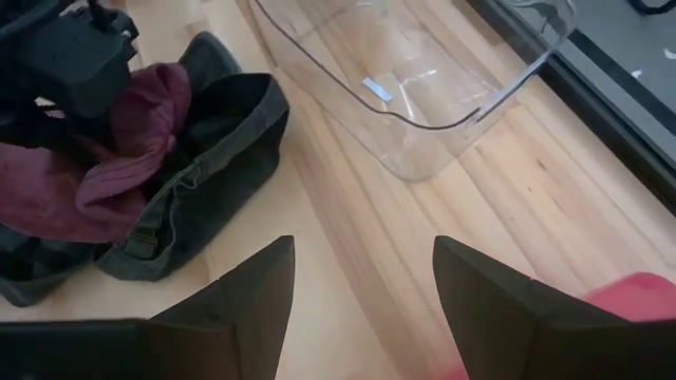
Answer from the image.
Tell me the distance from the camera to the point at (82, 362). 3.5 centimetres
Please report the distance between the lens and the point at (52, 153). 23.7 centimetres
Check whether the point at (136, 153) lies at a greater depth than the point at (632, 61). no
